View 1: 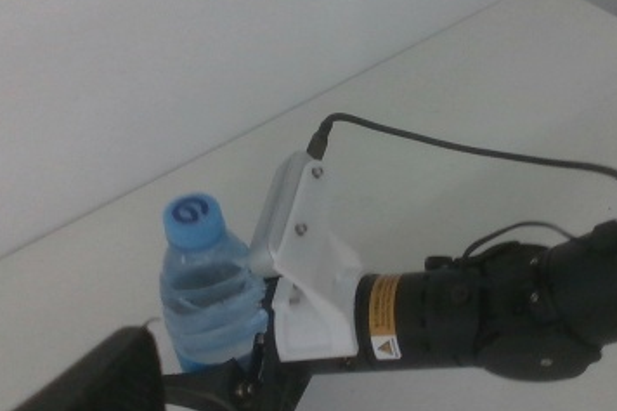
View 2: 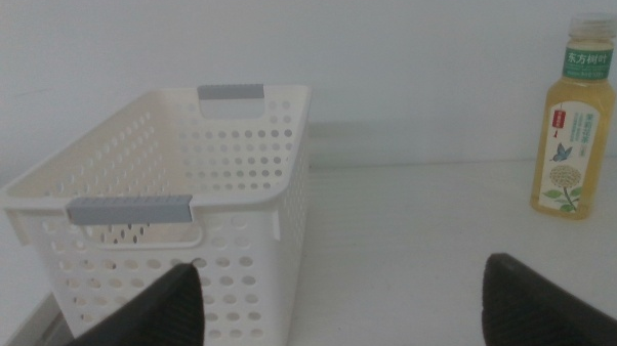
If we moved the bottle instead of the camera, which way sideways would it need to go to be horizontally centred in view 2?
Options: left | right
left

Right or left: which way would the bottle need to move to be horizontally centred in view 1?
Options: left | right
right

